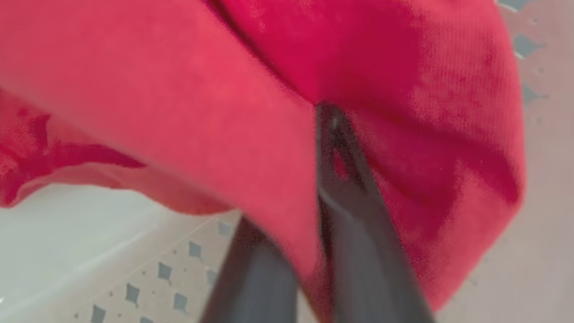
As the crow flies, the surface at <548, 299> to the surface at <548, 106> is four centimetres.
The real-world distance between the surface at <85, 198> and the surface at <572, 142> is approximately fifteen centimetres.
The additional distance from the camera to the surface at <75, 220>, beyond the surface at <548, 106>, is seven centimetres.
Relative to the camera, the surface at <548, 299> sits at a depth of ten centimetres.
